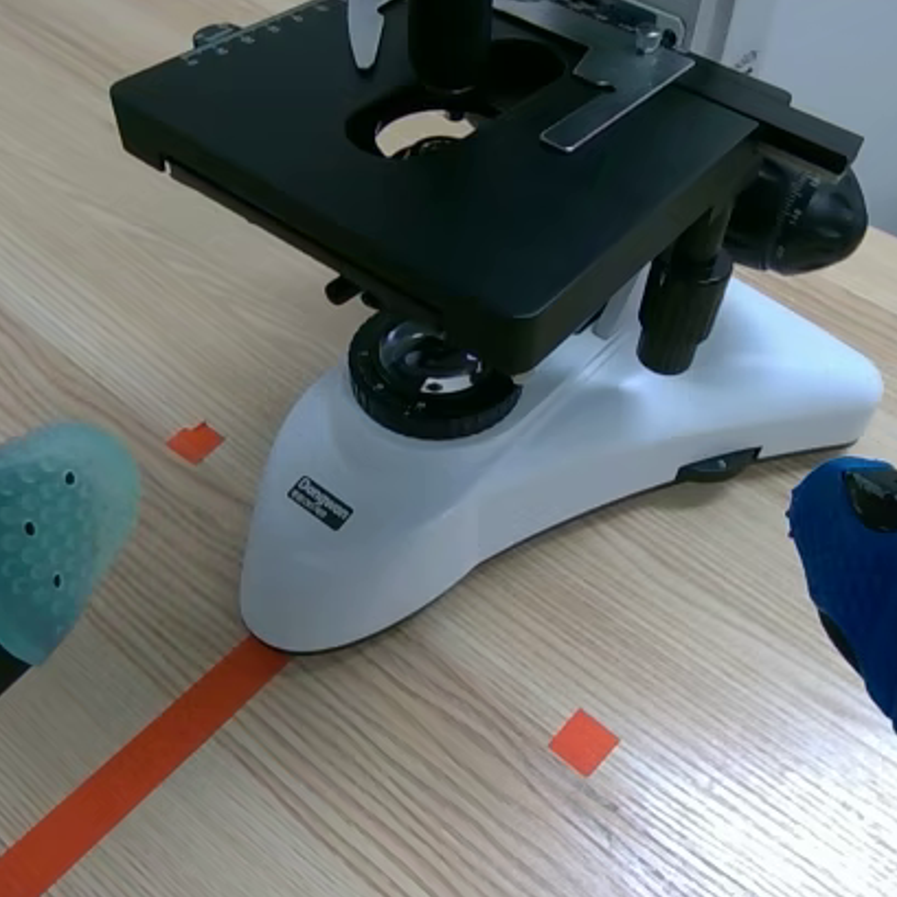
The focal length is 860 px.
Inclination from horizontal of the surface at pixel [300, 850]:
0 degrees
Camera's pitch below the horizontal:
50 degrees
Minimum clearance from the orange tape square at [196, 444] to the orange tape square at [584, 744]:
19.7 centimetres
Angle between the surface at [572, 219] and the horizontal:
2 degrees
